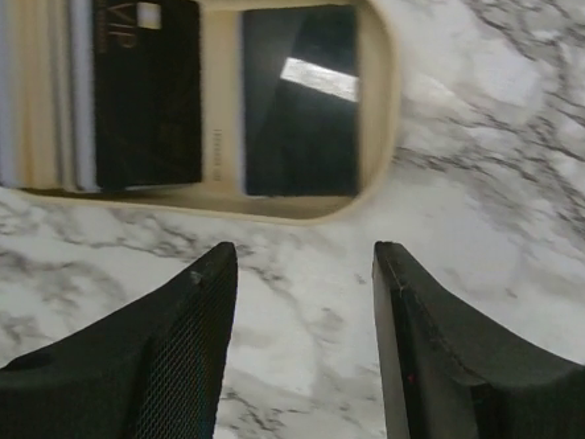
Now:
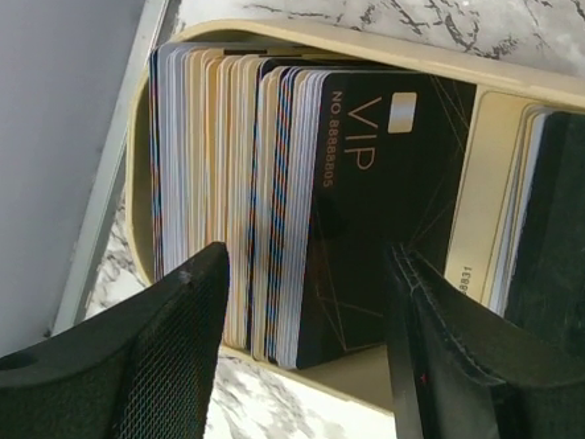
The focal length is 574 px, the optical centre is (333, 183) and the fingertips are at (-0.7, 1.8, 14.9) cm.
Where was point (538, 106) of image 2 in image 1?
[237, 12]
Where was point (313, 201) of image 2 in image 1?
[94, 66]
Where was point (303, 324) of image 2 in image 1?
[96, 154]
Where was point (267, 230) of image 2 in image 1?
[65, 90]
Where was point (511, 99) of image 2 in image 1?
[224, 13]
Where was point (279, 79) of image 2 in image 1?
out of view
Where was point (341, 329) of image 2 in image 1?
[127, 164]
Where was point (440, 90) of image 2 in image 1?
[175, 6]
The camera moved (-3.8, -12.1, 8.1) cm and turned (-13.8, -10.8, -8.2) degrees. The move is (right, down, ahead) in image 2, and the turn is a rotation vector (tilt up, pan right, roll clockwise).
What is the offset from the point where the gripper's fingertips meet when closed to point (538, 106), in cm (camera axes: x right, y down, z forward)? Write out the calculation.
Same point in image 1: (237, 12)
Lens distortion: small
Without the rotation = (237, 12) rotated by (13.8, 10.8, 8.2) degrees = (380, -156)
Disparity in y = -156 − 106 = -262 px
Pixels from centre = -156 − 183 = -339 px
Depth = (focal length × move down − pixels from centre × move ahead) ÷ disparity = (574 × (-12.1) − (-339) × 8.1) ÷ (-262) = (-6945.4 − (-2745.9)) ÷ (-262) = -4199.5 ÷ (-262) = 16.0 cm
Right of the camera = (x − centre x) × depth ÷ focal length = (538 − 333) × 16.0 ÷ 574 = 5.7 cm
Down from the camera = (y − centre y) × depth ÷ focal length = (106 − 183) × 16.0 ÷ 574 = -2.1 cm
From the fingertips = (right, down, depth) − fingertips = (5.7, -2.1, 16.0) − (-0.7, 1.8, 14.9) = (6.4, -3.9, 1.1) cm
Between the fingers? no
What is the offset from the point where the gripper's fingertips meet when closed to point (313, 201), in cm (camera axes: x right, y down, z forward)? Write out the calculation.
Same point in image 1: (94, 66)
Lens distortion: small
Without the rotation = (94, 66) rotated by (13.8, 10.8, 8.2) degrees = (227, -104)
Disparity in y = -104 − 201 = -305 px
Pixels from centre = -104 − 183 = -287 px
Depth = (focal length × move down − pixels from centre × move ahead) ÷ disparity = (574 × (-12.1) − (-287) × 8.1) ÷ (-305) = (-6945.4 − (-2324.7)) ÷ (-305) = -4620.7 ÷ (-305) = 15.1 cm
Right of the camera = (x − centre x) × depth ÷ focal length = (313 − 333) × 15.1 ÷ 574 = -0.5 cm
Down from the camera = (y − centre y) × depth ÷ focal length = (201 − 183) × 15.1 ÷ 574 = 0.5 cm
From the fingertips = (right, down, depth) − fingertips = (-0.5, 0.5, 15.1) − (-0.7, 1.8, 14.9) = (0.2, -1.3, 0.2) cm
Between the fingers? maybe
